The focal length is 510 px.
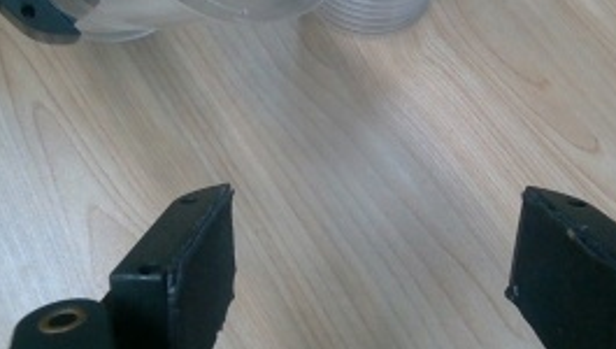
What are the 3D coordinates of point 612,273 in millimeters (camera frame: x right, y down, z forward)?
(44, 14, 71)

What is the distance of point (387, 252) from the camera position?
0.731 feet

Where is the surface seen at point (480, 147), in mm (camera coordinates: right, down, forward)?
(84, -13, 246)

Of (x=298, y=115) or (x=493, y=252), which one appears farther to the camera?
(x=298, y=115)

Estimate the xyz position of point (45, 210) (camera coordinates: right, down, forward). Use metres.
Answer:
(-0.113, 0.016, 0.220)

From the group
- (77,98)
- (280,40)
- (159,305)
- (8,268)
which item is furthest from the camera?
(280,40)

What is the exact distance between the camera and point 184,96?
24.5 cm

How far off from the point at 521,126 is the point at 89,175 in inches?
8.17

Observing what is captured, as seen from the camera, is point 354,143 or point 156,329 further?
point 354,143

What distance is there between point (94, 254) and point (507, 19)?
0.240 meters

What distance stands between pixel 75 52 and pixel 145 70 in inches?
1.37

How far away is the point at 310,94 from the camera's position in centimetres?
25.1

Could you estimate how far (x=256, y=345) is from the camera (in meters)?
0.205

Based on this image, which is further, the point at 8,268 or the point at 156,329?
the point at 8,268

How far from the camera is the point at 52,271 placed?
211mm

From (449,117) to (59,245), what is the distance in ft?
0.620

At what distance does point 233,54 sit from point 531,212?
0.629 feet

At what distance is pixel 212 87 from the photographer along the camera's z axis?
0.815ft

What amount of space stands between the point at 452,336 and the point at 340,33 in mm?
158

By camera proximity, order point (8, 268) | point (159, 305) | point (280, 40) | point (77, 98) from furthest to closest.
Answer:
point (280, 40), point (77, 98), point (8, 268), point (159, 305)

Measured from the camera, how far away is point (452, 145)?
9.65 inches

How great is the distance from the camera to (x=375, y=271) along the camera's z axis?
8.63 inches

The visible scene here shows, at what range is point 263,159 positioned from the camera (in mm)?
236
